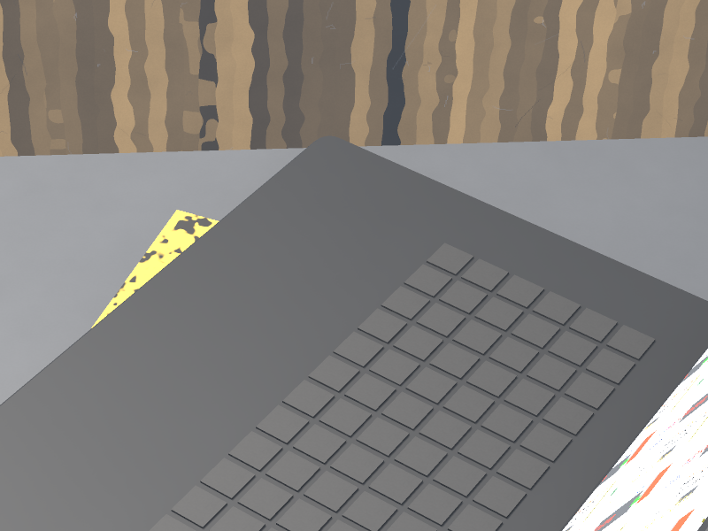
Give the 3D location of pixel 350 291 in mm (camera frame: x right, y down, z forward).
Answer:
(-2, 12, 858)

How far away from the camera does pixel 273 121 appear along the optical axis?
104.4cm

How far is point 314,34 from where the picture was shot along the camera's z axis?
39.70 inches

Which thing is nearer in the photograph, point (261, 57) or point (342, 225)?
point (342, 225)

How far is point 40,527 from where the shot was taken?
745mm

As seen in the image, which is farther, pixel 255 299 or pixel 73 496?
pixel 255 299

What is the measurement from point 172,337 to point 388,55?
0.853 feet

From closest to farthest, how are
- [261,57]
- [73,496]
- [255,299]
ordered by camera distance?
1. [73,496]
2. [255,299]
3. [261,57]

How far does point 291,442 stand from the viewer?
785mm

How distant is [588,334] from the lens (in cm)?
84.1

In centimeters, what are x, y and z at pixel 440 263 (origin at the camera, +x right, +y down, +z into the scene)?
(4.0, -0.1, 87.4)

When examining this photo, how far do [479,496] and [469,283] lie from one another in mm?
132

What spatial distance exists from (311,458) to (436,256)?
142 millimetres

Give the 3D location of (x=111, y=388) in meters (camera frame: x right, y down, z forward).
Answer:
(-0.103, 0.053, 0.805)

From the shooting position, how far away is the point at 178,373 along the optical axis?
814 mm

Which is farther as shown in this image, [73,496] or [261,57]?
[261,57]

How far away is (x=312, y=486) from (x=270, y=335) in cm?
9.2

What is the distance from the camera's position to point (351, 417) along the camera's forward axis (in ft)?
2.613

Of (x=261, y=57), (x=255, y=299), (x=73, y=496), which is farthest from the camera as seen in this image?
(x=261, y=57)

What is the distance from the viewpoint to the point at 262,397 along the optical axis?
805mm

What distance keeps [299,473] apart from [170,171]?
8.86 inches

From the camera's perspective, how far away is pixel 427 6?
1004mm

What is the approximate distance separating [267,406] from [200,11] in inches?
10.85
